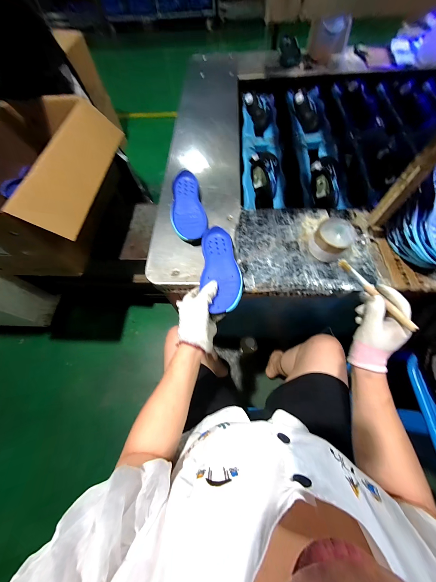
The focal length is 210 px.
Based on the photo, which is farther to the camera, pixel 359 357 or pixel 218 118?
pixel 218 118

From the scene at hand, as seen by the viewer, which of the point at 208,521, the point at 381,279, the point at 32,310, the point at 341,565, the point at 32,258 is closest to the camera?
the point at 341,565

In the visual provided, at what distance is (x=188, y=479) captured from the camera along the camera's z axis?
0.21 m

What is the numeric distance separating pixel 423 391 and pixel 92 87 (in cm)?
195.6

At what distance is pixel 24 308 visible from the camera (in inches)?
36.11

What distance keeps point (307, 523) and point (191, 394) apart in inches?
8.54

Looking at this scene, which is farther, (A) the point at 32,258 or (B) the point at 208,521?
(A) the point at 32,258

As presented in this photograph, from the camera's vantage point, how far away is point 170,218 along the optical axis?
52.7cm

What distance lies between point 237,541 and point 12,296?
44.23 inches

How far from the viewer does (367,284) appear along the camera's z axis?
1.104 ft

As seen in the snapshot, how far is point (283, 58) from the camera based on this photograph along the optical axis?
794mm

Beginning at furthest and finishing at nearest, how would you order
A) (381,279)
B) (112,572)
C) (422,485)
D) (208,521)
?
(381,279), (422,485), (208,521), (112,572)

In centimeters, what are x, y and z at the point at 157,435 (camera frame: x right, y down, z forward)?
(-9.2, 22.0, 31.5)

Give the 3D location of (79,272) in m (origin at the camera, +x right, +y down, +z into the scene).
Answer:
(-0.519, -0.069, 0.776)

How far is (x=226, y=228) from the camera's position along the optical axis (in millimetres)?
526

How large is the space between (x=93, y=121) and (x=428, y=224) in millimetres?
1010

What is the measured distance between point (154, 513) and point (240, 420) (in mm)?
222

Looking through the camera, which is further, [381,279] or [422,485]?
[381,279]

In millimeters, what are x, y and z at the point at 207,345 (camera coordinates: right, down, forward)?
(-19, 97, 372)

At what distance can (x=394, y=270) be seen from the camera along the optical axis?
1.475 ft

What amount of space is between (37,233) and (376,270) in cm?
86.0

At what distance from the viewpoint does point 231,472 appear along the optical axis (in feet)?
0.73

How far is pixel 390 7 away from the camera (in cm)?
75.7
